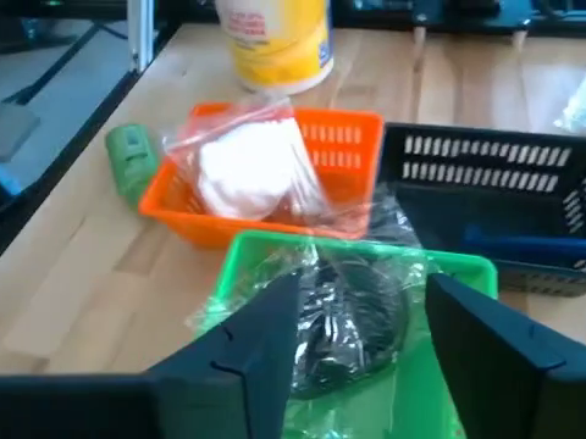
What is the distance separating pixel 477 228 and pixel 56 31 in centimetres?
281.2

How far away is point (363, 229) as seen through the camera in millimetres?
235

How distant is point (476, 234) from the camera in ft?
0.893

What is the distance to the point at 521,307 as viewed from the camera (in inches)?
9.68

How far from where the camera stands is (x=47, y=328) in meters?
0.297

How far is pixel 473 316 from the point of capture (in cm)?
7.4

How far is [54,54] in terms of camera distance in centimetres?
222.0

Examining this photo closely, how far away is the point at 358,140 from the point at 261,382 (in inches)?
10.27

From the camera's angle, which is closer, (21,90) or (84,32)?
(21,90)

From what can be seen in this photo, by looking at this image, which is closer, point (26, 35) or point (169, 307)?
point (169, 307)

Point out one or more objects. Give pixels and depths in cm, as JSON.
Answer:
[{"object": "orange basket", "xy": [342, 132], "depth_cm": 30.6}, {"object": "green basket", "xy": [419, 388], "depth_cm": 22.7}]

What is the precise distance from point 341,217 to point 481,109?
203mm

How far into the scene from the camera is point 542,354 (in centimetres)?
5.9

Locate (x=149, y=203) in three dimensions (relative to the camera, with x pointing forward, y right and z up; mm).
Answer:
(276, -96, 11)

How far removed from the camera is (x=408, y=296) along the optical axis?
0.220 metres

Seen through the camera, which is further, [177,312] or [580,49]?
[580,49]

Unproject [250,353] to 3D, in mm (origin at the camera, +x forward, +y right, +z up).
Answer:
(63, -6, -21)

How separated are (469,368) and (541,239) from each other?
0.188 meters
